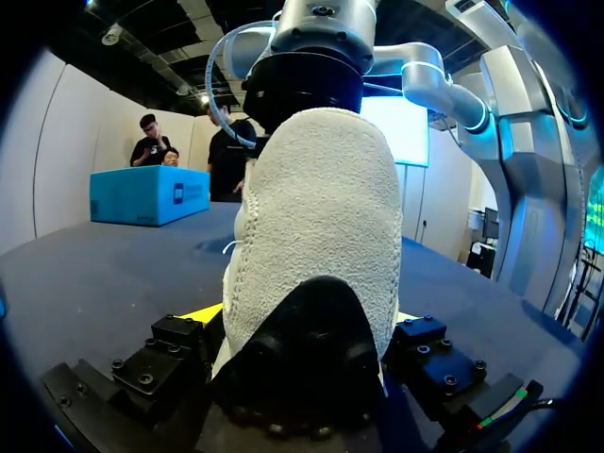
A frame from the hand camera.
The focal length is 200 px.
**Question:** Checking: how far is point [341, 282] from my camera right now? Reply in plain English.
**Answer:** In this image, the depth of point [341, 282] is roughly 7.2 centimetres.

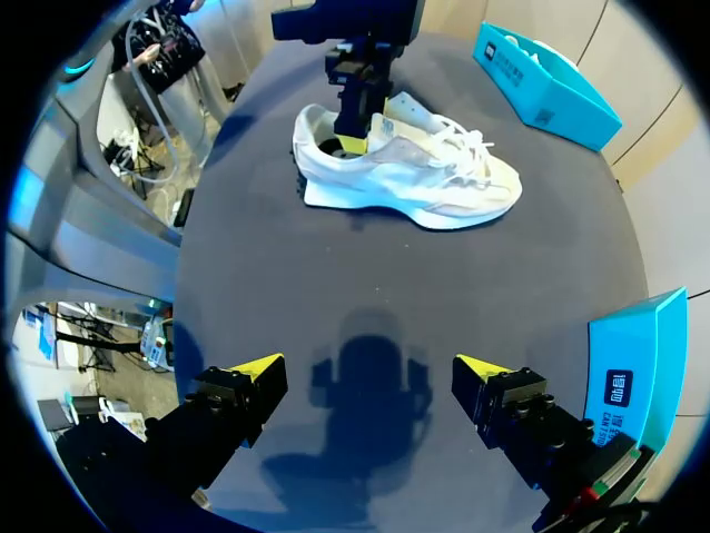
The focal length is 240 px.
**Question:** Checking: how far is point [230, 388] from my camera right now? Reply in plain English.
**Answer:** In this image, the depth of point [230, 388] is roughly 6.3 centimetres.

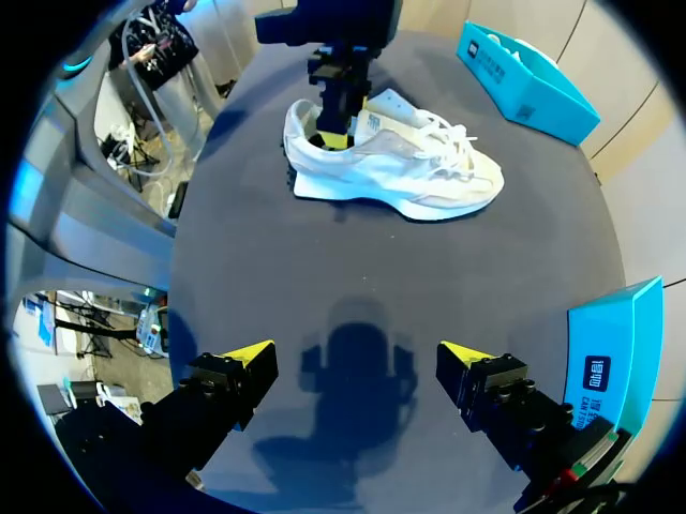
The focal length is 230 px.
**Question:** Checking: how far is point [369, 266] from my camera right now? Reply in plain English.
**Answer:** In this image, the depth of point [369, 266] is roughly 27.0 centimetres.

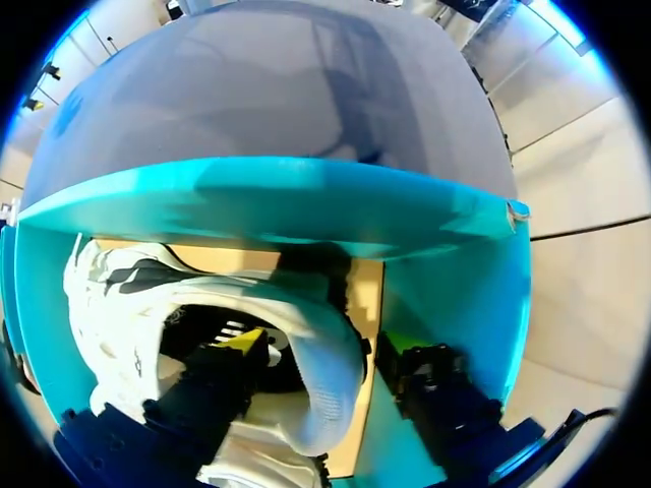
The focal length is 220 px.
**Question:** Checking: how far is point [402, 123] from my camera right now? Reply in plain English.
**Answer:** In this image, the depth of point [402, 123] is roughly 20.5 centimetres.

